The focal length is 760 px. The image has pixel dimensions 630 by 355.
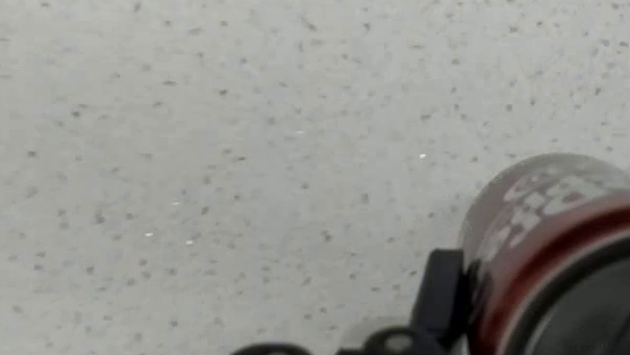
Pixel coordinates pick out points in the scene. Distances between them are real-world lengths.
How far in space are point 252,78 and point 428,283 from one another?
0.14 m

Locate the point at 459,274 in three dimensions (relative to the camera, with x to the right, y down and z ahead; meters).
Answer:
(0.028, 0.019, 0.146)

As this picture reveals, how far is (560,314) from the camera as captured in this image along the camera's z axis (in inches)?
4.61

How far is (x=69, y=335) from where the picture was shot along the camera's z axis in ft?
0.96

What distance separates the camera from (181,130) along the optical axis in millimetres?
276

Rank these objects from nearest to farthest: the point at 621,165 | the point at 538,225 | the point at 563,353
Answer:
1. the point at 563,353
2. the point at 538,225
3. the point at 621,165

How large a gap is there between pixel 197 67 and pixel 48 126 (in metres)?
0.06

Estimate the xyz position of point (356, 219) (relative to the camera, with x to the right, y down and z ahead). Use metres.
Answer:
(0.015, 0.015, 0.275)

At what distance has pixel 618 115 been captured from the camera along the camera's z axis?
0.849 feet

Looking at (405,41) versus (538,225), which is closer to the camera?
(538,225)

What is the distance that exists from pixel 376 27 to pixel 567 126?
0.07 metres

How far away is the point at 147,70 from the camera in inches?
10.80

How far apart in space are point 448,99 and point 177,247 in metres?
0.11

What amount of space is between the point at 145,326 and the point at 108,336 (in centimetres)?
1.4

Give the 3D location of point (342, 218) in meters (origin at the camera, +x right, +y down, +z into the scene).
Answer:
(0.010, 0.015, 0.275)

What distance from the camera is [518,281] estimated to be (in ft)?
0.41

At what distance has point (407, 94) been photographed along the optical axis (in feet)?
0.87

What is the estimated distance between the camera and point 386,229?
27.4 centimetres

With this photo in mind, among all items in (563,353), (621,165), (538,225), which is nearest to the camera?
(563,353)

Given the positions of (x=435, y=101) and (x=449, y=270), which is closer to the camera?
(x=449, y=270)

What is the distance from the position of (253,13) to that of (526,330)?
17.7 centimetres

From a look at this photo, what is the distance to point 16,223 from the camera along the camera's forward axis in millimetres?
289

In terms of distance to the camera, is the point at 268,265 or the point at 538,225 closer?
the point at 538,225
